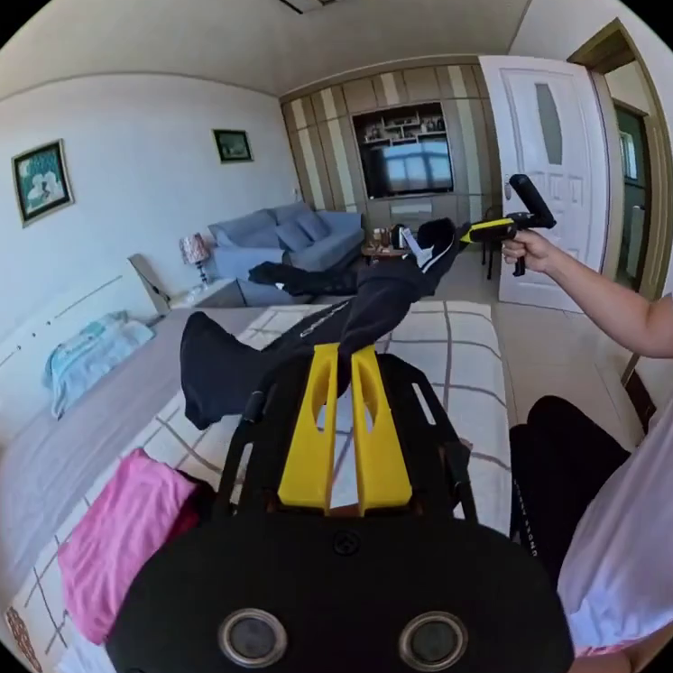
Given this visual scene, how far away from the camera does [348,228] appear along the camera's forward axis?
3593mm

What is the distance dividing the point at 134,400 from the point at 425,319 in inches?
48.13

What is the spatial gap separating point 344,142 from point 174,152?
8.270 ft

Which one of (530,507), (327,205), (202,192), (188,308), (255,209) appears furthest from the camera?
(327,205)

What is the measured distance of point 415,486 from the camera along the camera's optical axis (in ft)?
0.200

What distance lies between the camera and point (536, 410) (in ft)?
1.821

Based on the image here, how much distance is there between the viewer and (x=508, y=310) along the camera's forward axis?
77.29 inches

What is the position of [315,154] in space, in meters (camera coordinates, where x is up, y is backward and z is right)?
(2.999, -3.561, -0.345)

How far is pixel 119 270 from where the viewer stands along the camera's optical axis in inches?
63.60

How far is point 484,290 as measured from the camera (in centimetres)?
232.9

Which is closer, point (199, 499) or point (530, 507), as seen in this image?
point (199, 499)

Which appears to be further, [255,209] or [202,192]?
[255,209]

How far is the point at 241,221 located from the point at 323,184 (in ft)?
6.295

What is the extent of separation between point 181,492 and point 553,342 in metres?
2.230

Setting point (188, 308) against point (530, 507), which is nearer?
point (530, 507)

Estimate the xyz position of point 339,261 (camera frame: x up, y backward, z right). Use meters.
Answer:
(0.913, -2.997, 0.038)

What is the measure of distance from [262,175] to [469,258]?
124.55 inches

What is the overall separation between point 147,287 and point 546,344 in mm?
3282

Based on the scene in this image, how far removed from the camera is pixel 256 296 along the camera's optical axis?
7.658 feet

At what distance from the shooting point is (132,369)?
1102 millimetres

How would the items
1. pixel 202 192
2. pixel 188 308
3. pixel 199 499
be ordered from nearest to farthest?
pixel 199 499
pixel 188 308
pixel 202 192

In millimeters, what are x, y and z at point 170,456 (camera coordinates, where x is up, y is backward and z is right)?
(-330, -569, -469)

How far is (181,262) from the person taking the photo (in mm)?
2209
